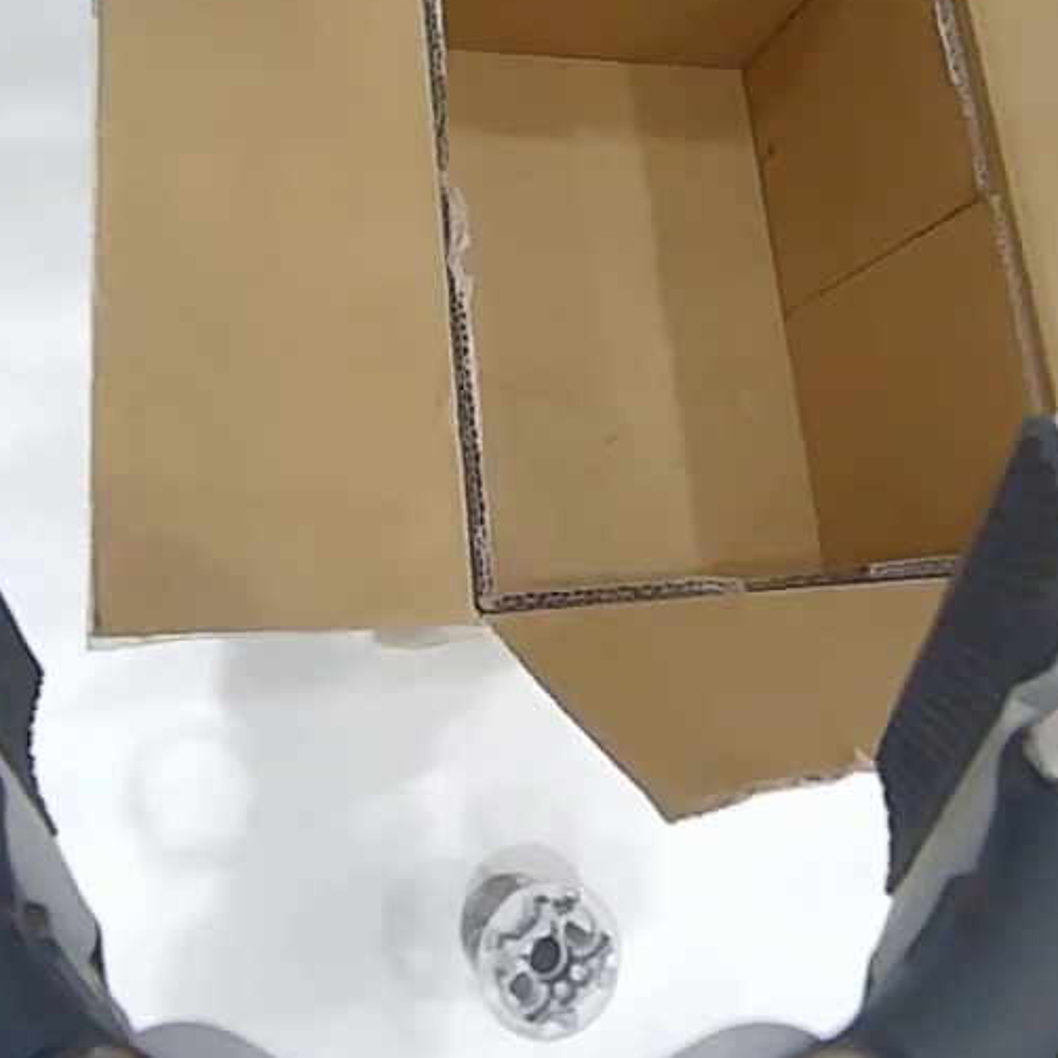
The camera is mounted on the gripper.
Jaw opening for the small metal spool at (540, 949)?
1: 130 mm 2: 60 mm
2: 60 mm

What is the distance between the camera and the small metal spool at (540, 949)?
1: 605 mm 2: 392 mm
2: 392 mm

